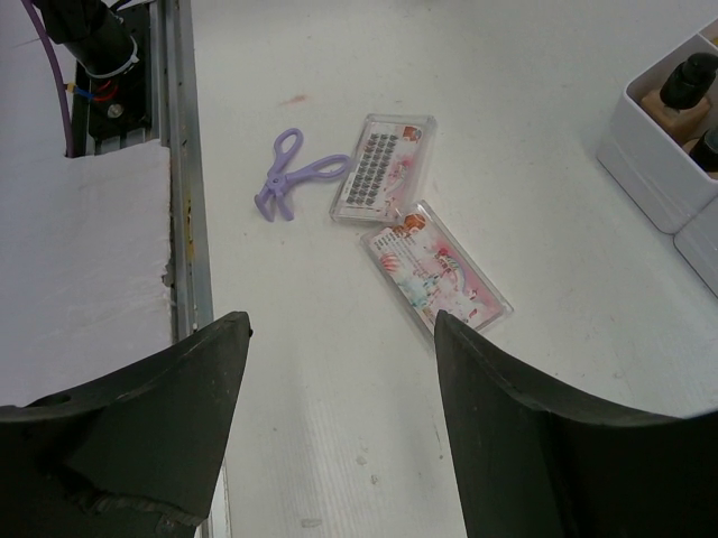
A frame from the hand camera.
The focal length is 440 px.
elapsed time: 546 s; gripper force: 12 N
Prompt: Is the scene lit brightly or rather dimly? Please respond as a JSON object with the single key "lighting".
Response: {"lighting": "rather dim"}

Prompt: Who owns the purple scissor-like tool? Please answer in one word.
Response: Unknown

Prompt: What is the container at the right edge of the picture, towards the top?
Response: A white box holding bottles

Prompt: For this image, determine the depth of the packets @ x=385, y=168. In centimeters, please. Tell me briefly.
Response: 38.3 centimetres, roughly.

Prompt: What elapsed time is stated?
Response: 546 s

